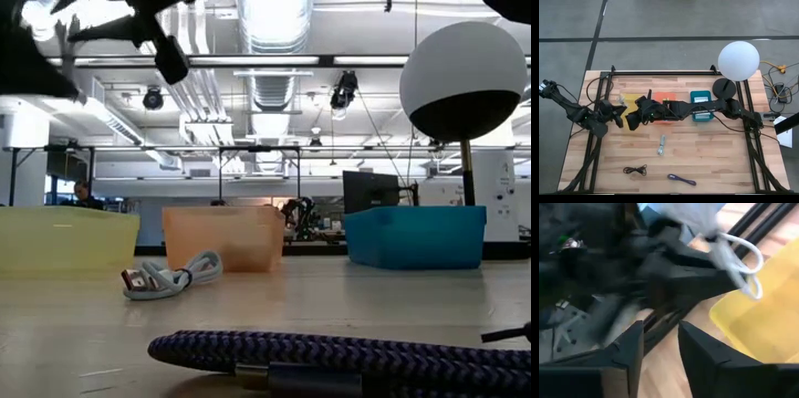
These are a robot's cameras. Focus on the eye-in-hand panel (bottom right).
Prompt: Find the depth of the yellow bin at (778, 316). Use mm.
Response: Roughly 294mm.

Prompt: The yellow bin at (778, 316), left or right of the fingertips, and how much? Use mm.
Response: Right 211mm.

